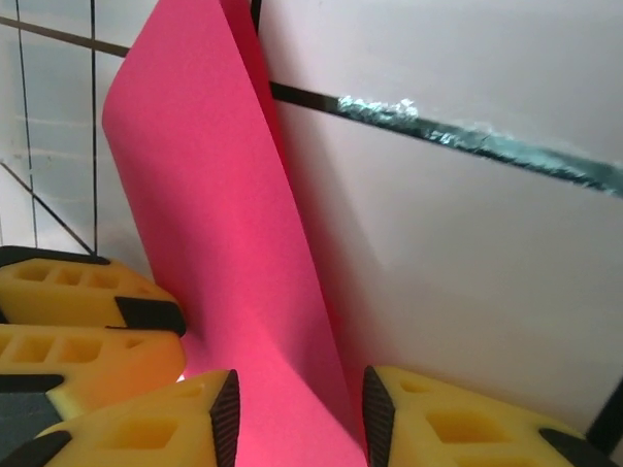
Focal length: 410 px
Which direction and how far sideways to align the fingertips with the creased pink paper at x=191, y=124, in cm? 3 centimetres to the left
How far should the end effector advance along its axis to be level with the creased pink paper, in cm? 6 centimetres
